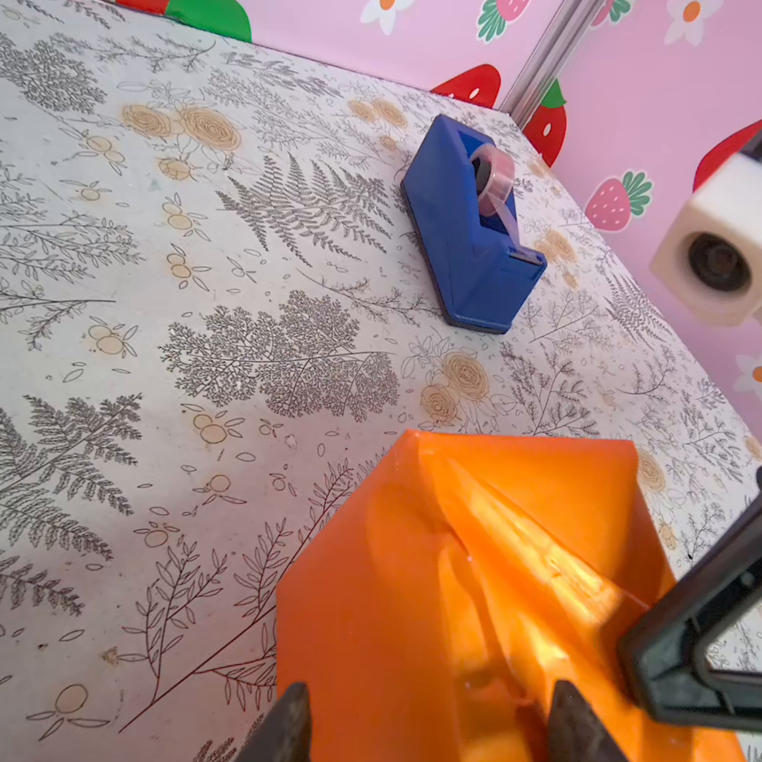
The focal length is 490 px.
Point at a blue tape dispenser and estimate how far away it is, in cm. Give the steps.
Pixel: (459, 174)
Endpoints: (438, 116), (509, 328)
Size in pixels = sqrt((509 - 438)^2 + (328 - 116)^2) = 224 px
True size: about 16.6 cm
Depth = focal length * true size / size in pixels = 490 * 16.6 / 224 = 36.3 cm
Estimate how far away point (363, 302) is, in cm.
33.3
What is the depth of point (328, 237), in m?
0.349
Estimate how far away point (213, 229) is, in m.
0.297
